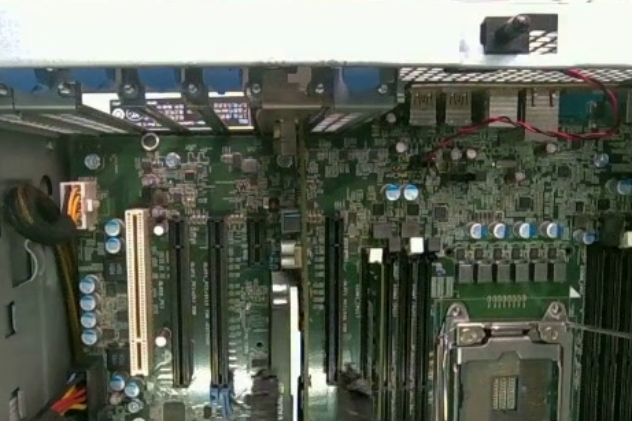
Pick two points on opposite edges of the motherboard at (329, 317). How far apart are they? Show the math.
True size: about 27.2 cm
Edges: (82, 335), (585, 300)
Size in the image = sqrt((585 - 82)^2 + (335 - 300)^2) = 504 px
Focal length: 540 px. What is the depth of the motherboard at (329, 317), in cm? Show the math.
Distance from the camera = focal length * true size / size in the image = 540 * 27.2 / 504 = 29.1 cm
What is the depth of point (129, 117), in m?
0.21
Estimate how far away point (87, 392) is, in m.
0.27
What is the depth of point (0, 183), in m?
0.22
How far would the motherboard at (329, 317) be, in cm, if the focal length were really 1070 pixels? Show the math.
Distance from the camera = focal length * true size / size in the image = 1070 * 27.2 / 504 = 57.7 cm
